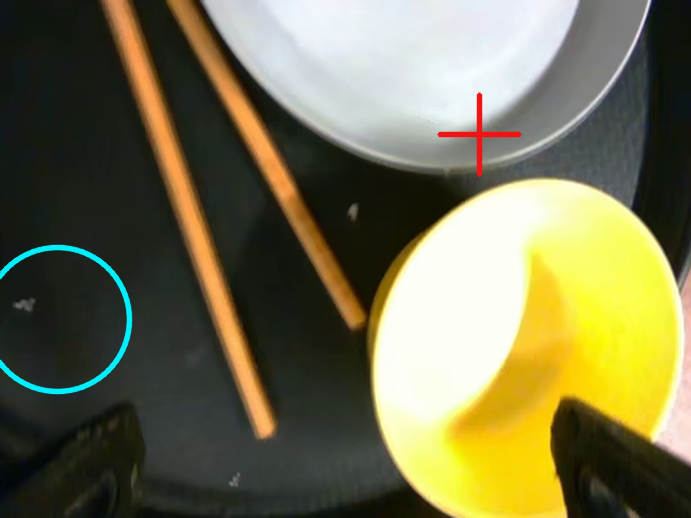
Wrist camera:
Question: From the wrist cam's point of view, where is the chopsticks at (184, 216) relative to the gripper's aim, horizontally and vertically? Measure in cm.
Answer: Move the gripper 6.0 centimeters left and 1.2 centimeters up.

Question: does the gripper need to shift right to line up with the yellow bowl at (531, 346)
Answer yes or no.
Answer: Yes.

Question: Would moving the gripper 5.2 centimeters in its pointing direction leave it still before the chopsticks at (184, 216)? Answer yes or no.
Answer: Yes.

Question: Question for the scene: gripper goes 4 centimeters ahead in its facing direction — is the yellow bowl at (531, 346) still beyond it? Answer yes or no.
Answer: Yes.

